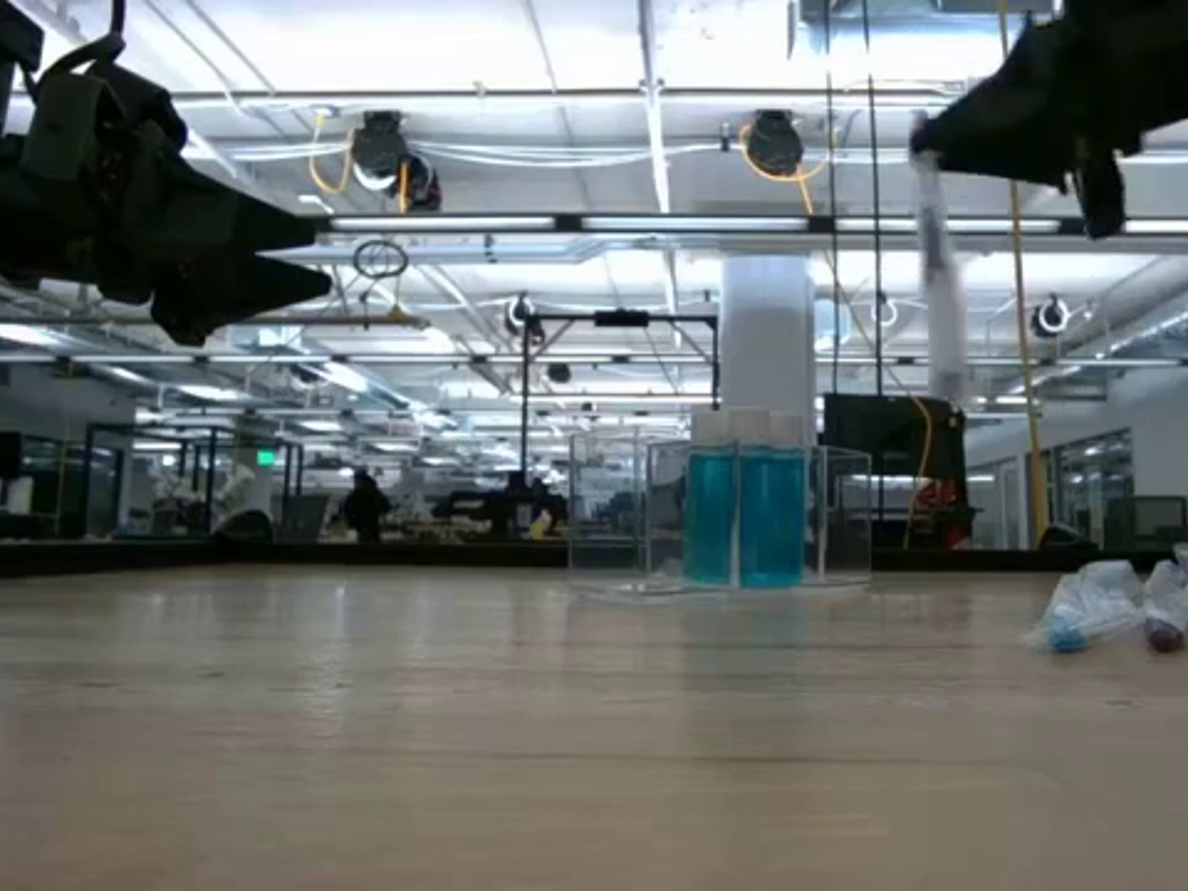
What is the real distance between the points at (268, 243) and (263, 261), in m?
0.07
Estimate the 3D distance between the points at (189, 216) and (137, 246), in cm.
2.9
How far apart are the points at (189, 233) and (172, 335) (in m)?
0.12
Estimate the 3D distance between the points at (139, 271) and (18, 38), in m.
0.13
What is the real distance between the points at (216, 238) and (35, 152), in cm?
7.2
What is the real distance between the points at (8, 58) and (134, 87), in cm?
6.4
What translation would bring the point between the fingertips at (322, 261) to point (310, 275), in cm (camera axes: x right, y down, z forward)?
-1.8, 0.3, 2.4
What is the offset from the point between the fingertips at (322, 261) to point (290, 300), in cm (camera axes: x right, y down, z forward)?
-2.7, 1.7, 2.0
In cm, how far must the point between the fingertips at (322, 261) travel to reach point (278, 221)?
3.9
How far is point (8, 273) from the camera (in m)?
0.39
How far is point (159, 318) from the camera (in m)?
0.45
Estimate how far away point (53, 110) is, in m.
0.32
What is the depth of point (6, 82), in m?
0.40
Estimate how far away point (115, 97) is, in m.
0.34
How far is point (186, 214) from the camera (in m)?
0.38
